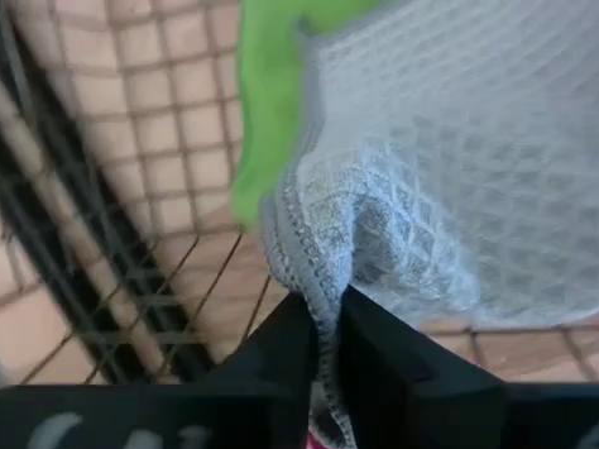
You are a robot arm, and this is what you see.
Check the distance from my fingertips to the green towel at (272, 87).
13.9 cm
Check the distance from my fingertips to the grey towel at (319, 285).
2.3 cm
